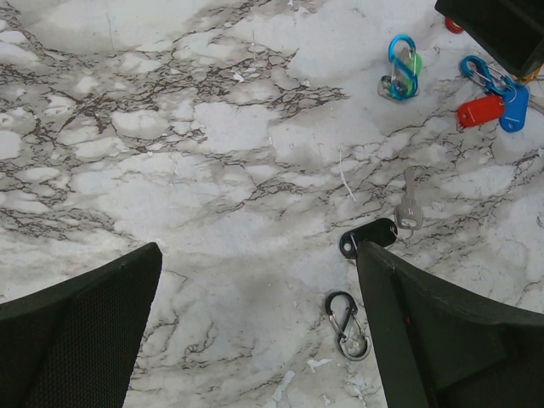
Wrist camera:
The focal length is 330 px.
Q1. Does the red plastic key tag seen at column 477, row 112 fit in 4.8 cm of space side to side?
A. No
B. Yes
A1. B.

